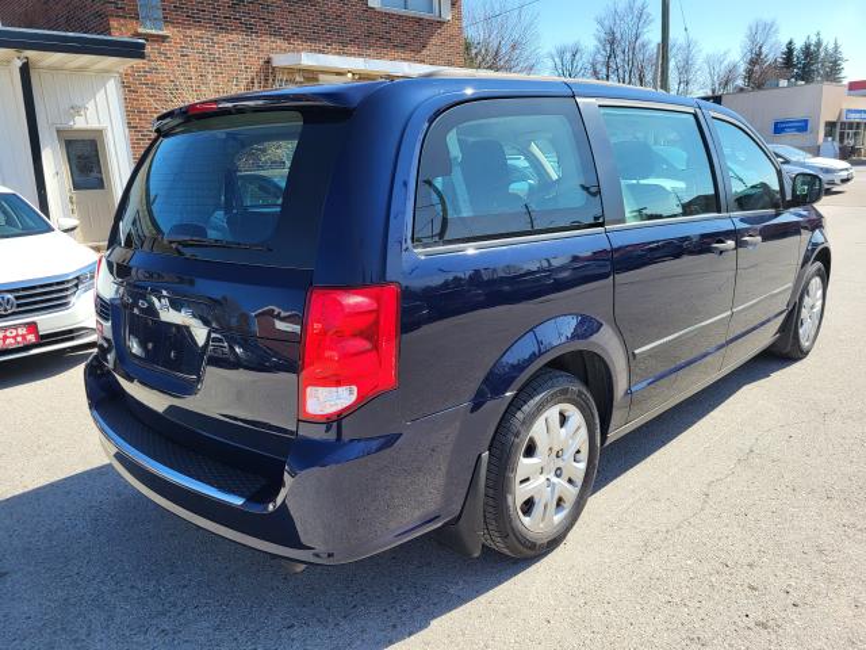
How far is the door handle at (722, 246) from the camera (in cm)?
291.3
